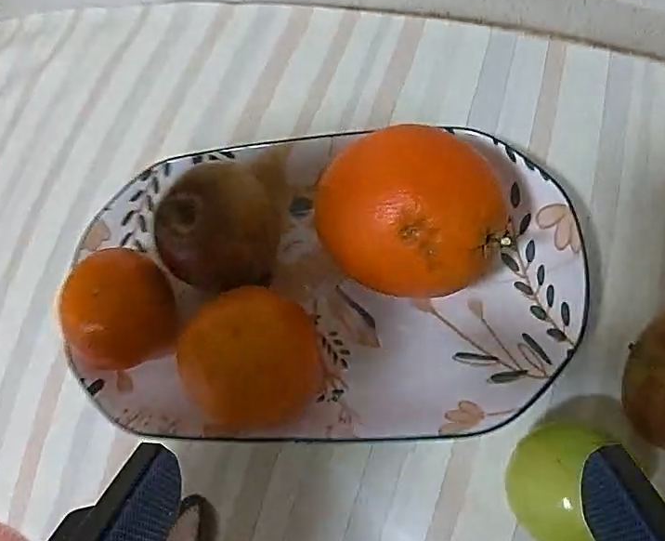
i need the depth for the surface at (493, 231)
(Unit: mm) It's about 230 mm away.
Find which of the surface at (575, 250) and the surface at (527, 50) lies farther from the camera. The surface at (527, 50), I'd say.
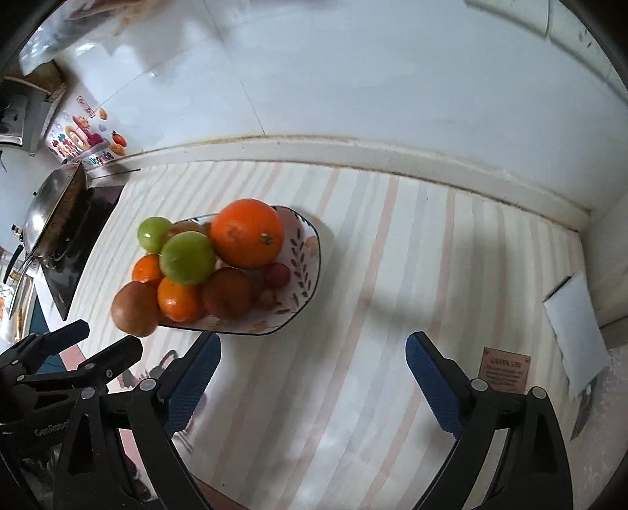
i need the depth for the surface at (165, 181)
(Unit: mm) It's about 430 mm away.
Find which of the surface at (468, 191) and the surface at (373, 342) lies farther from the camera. The surface at (468, 191), I'd say.
